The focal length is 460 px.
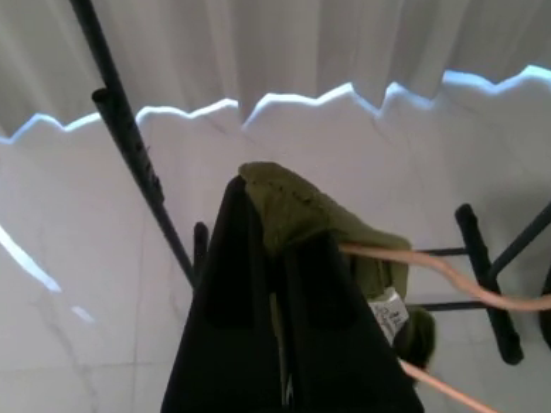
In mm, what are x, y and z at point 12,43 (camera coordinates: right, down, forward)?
(-733, -458, 1190)

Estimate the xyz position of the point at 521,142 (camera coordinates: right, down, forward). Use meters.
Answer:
(0.722, -0.191, 1.431)

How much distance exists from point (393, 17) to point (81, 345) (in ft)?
3.861

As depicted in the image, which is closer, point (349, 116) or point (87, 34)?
point (87, 34)

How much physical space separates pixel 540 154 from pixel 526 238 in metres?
0.531

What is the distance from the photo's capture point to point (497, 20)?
1319 millimetres

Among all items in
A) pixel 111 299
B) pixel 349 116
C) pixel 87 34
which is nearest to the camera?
pixel 87 34

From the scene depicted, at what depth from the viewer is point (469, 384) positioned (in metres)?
1.092

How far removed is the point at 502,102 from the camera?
1503mm

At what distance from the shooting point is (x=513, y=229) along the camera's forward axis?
1284 millimetres

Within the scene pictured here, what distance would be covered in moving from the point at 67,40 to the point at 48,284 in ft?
2.228

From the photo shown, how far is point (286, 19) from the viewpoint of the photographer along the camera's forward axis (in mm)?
1256

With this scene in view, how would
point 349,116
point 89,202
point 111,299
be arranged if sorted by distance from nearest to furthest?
1. point 111,299
2. point 89,202
3. point 349,116

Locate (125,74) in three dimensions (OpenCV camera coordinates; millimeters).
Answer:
(-454, -403, 1343)

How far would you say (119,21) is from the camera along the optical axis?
1.198 meters

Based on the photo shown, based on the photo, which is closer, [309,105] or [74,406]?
[74,406]

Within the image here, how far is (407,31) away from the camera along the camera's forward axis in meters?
1.299

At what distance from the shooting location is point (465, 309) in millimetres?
1175

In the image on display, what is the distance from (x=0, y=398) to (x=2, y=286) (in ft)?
0.973

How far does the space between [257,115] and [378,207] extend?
48.8 centimetres

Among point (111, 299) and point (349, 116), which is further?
point (349, 116)

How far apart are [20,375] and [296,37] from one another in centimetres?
116.1

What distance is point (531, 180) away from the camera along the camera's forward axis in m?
1.364
